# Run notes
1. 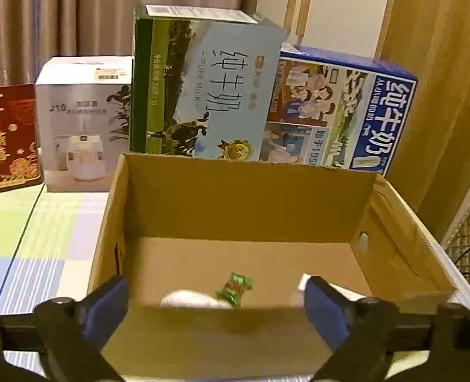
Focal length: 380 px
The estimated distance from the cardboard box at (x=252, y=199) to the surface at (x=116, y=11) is 44 inches.
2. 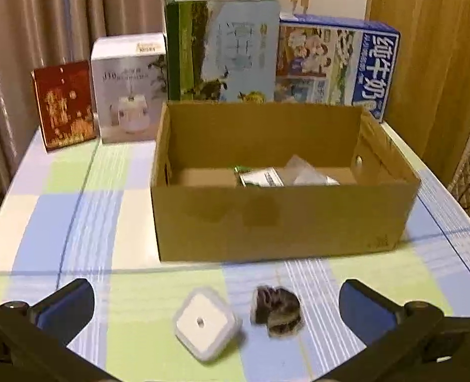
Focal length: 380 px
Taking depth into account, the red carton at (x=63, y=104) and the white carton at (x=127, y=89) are 5 inches apart.
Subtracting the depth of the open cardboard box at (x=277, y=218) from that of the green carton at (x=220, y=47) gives 7 inches.
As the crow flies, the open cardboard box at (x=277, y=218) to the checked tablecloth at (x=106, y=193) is 12 inches.
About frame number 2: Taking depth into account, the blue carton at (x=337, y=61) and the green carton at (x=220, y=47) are 10 inches apart.
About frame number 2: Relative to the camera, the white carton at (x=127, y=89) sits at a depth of 25 inches.
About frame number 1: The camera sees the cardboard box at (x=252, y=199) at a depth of 19 inches.
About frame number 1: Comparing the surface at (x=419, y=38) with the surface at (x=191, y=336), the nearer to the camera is the surface at (x=191, y=336).
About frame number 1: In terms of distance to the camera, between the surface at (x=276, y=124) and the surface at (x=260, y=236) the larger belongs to the surface at (x=276, y=124).
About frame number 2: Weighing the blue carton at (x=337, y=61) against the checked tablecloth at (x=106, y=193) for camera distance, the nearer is the checked tablecloth.
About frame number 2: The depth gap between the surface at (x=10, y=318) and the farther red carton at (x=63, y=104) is 22 inches.
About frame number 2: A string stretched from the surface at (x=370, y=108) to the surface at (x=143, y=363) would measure 28 inches.
